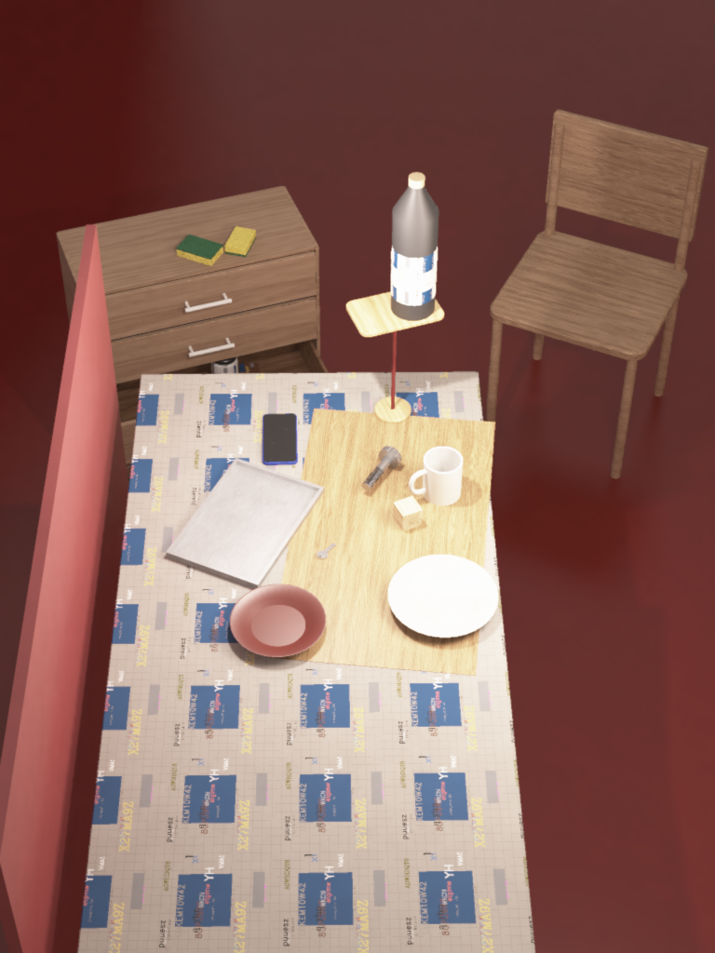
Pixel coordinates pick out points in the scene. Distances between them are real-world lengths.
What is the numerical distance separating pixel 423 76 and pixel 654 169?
1921 millimetres

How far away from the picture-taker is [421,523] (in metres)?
3.43

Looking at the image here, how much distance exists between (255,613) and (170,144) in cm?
315.1

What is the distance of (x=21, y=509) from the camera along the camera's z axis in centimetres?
478.2

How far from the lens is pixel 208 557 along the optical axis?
132.33 inches

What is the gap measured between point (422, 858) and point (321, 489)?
0.87m

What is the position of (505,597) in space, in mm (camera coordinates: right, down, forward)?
(387, 317, 4557)

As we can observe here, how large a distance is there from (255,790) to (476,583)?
0.61 metres

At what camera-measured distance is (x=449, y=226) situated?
571.0cm

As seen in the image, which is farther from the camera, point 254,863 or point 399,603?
point 399,603

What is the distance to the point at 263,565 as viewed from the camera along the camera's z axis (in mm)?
3348

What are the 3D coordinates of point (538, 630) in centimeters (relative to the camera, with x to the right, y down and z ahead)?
(46.4, 39.5, 447.8)

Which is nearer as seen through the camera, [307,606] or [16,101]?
[307,606]

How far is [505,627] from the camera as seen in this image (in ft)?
14.71

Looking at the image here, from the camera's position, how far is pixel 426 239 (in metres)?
3.31

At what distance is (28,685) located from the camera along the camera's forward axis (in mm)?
2671

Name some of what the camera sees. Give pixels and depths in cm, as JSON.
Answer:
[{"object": "bolt", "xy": [386, 462], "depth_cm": 351.0}, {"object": "block", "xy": [407, 514], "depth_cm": 339.2}]

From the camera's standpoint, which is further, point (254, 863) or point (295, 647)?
point (295, 647)
